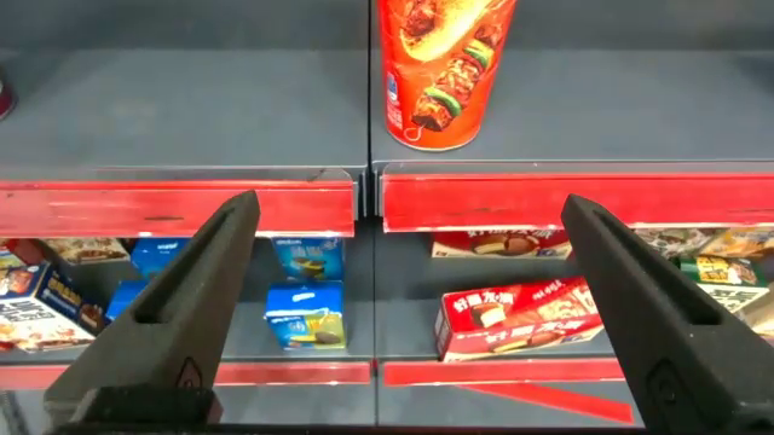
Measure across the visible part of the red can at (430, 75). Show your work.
Real size ≈ 6.4 cm
Opposite edges: (383, 75), (494, 75)
Size in pixels = 494 − 383 = 111 px
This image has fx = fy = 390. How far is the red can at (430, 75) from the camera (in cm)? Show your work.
Distance = focal length × real size ÷ size in pixels = 390 × 6.4 ÷ 111 = 22.5 cm
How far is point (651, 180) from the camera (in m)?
0.251
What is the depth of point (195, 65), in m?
0.340
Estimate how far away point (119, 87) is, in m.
0.317
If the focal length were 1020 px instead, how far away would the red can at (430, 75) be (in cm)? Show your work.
Distance = focal length × real size ÷ size in pixels = 1020 × 6.4 ÷ 111 = 58.8 cm
